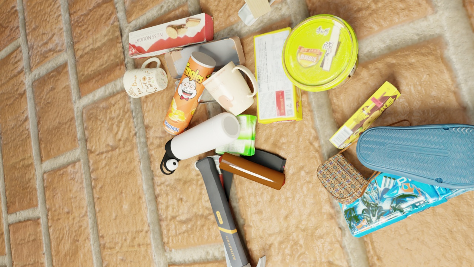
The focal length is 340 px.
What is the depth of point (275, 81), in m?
0.734
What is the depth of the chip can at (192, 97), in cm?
83.7
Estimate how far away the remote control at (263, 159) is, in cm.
78.7
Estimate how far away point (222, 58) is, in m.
0.822
